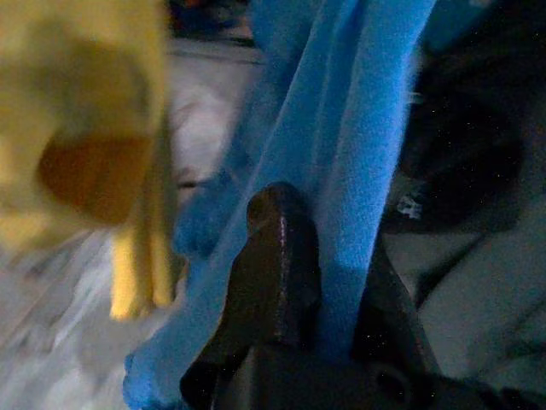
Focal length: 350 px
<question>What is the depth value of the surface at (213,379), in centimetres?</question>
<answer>6.7 centimetres.</answer>
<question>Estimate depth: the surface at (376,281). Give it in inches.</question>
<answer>2.4 inches.</answer>
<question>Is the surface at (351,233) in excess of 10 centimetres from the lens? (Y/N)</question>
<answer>N.</answer>
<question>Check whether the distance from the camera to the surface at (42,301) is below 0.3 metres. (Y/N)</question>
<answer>N.</answer>
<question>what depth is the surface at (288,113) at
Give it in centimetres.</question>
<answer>10.7 centimetres.</answer>
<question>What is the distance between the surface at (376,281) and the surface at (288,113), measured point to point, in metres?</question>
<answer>0.063 metres.</answer>
